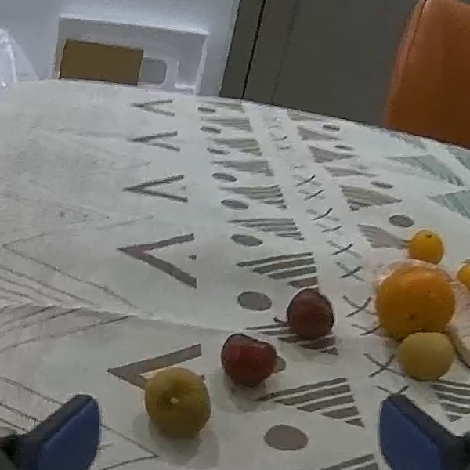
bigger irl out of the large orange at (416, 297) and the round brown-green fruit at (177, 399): the large orange
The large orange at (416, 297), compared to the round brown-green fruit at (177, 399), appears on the right side in the image.
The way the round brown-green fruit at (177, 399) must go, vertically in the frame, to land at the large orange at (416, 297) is up.
